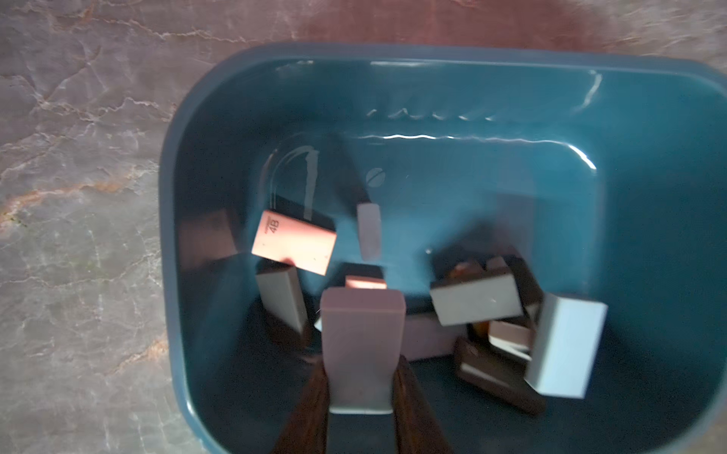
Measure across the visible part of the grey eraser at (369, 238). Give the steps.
Actual span ≈ 2.5 cm
Endpoints: (368, 202), (371, 260)
Apparent span = √((371 − 368)² + (260 − 202)²) = 58 px
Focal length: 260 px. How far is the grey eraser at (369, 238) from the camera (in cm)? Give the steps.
Distance = focal length × actual span / apparent span = 260 × 2.5 / 58 = 11.2 cm
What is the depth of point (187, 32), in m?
0.147
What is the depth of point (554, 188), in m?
0.164
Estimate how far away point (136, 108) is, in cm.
14.9
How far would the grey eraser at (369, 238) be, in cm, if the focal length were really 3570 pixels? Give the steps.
Distance = focal length × actual span / apparent span = 3570 × 2.5 / 58 = 153.9 cm
